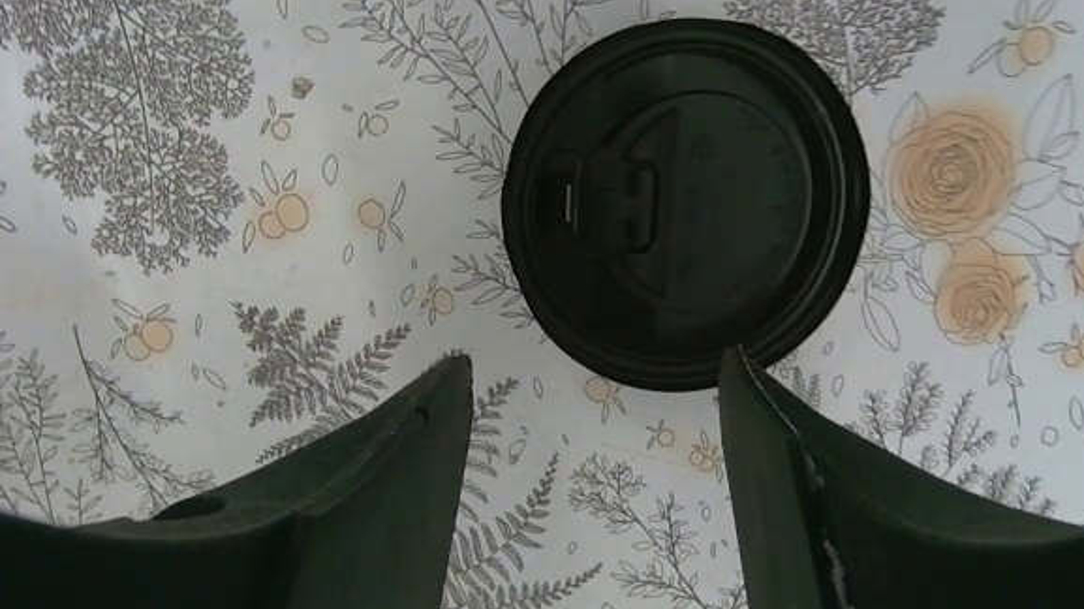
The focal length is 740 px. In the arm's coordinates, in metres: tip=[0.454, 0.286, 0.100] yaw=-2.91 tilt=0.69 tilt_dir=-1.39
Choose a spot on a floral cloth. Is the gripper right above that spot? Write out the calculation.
Floral cloth: pixel (282, 32)
Spot straight below the gripper: (590, 317)
Gap right in the image ≈ -0.088 m
Gap up in the image ≈ 0.076 m
Image right, in the arm's axes = (cos(yaw), sin(yaw)) = (cos(-2.91), sin(-2.91)) = (-0.973, -0.230)
Image up, in the arm's axes = (-sin(yaw), cos(yaw)) = (0.230, -0.973)
Move = gap right × image right + gap up × image up = -0.088 × (-0.973, -0.230) + 0.076 × (0.230, -0.973) = (0.103, -0.054) m
Target = tip + move = (0.454, 0.286) + (0.103, -0.054) = (0.557, 0.232) m
Distance to move = √(0.103² + (-0.054)²) = 0.116 m
Lined up (within 0.02 m)? 0.116 ≥ 0.02, so no
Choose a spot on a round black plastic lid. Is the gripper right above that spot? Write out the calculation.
Round black plastic lid: pixel (686, 192)
Spot straight below the gripper: (590, 317)
Gap right in the image ≈ 0.025 m
Gap up in the image ≈ 0.032 m
Image right, in the arm's axes = (cos(yaw), sin(yaw)) = (cos(-2.91), sin(-2.91)) = (-0.973, -0.230)
Image up, in the arm's axes = (-sin(yaw), cos(yaw)) = (0.230, -0.973)
Move = gap right × image right + gap up × image up = 0.025 × (-0.973, -0.230) + 0.032 × (0.230, -0.973) = (-0.017, -0.037) m
Target = tip + move = (0.454, 0.286) + (-0.017, -0.037) = (0.437, 0.249) m
Distance to move = √((-0.017)² + (-0.037)²) = 0.041 m
Lined up (within 0.02 m)? 0.041 ≥ 0.02, so no
